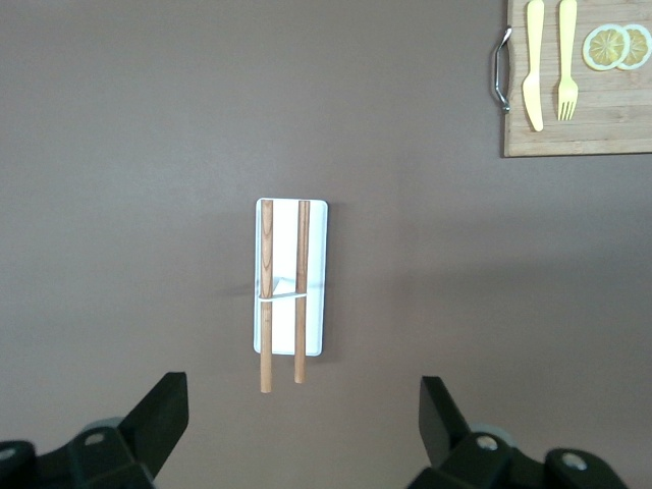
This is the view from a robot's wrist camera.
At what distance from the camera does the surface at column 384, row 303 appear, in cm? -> 60.5 centimeters
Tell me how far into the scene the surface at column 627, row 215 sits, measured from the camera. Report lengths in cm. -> 58.1 centimeters
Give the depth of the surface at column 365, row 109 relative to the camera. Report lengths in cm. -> 57.0 centimeters
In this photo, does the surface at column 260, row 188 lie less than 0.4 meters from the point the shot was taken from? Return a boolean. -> false
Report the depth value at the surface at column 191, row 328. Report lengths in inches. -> 24.3 inches
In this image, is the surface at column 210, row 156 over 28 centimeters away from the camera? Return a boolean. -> true
